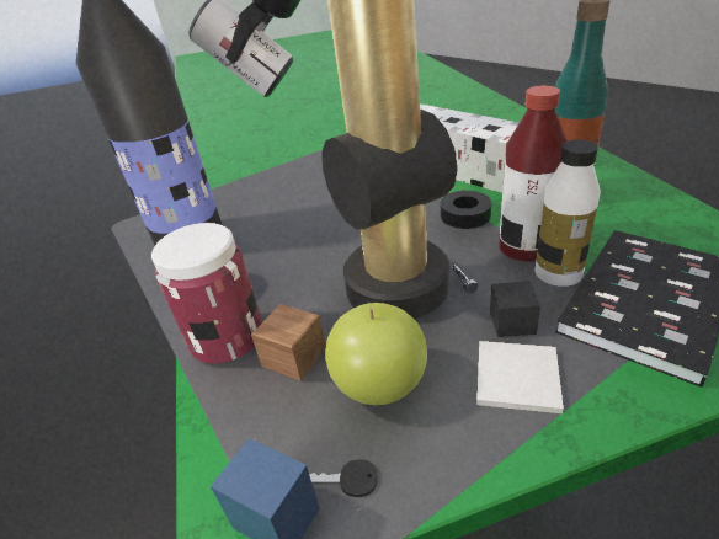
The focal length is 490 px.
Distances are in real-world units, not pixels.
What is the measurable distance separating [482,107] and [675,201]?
16.67 inches

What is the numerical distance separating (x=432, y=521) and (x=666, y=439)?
187 mm

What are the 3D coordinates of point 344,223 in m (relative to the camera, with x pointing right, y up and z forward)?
(-0.020, 0.061, 0.647)

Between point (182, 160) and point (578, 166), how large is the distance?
413 mm

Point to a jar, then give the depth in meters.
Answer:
(208, 291), 0.413 meters

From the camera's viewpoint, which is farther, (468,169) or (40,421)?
(40,421)

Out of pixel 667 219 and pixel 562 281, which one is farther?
pixel 667 219

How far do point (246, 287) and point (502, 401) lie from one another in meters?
0.240

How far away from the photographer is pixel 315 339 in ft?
1.469

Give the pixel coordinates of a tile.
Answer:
[518, 377]

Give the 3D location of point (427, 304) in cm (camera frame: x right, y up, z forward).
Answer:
(6.7, -3.4, 48.0)

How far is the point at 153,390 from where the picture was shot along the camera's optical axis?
137.7cm

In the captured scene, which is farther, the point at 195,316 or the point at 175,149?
the point at 175,149

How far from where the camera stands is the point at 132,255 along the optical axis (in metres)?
0.639

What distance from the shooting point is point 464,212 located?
0.602m

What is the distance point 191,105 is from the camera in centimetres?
112.5

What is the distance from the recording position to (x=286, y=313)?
450mm

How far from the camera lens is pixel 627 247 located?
0.518 meters

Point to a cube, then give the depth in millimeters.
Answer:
[515, 309], 436 millimeters

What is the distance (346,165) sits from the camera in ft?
1.345

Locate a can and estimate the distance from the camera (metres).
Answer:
(255,55), 0.628 metres
